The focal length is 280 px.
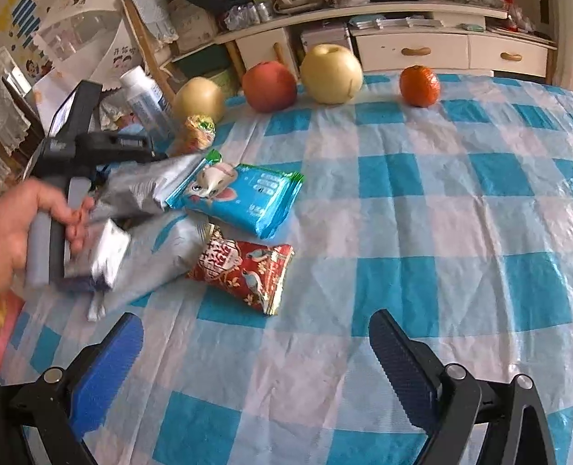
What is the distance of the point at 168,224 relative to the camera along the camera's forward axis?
9.53 inches

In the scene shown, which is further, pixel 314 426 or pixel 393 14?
pixel 393 14

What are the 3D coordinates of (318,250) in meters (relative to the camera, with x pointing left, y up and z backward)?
(-0.023, -0.013, -0.207)

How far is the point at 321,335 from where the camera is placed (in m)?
0.165

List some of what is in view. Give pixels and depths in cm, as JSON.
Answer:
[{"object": "red packet", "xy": [243, 267], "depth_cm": 18.8}, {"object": "blue packet", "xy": [247, 198], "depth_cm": 22.8}]

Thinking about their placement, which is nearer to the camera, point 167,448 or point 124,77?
point 167,448

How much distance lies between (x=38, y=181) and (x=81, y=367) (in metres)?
0.217

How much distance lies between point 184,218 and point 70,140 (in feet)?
0.444

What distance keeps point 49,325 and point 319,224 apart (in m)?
0.326

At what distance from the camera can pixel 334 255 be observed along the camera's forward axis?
20.0cm

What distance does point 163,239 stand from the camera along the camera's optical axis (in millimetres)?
232

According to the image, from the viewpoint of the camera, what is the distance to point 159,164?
11.02 inches

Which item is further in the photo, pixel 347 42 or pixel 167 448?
pixel 347 42

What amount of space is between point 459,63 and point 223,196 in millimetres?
1394

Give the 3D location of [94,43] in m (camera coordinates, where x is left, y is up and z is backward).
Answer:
(0.952, 0.995, -0.942)

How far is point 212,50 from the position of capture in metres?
1.207

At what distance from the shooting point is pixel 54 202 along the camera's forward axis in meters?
0.185

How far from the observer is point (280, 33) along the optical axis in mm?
1054
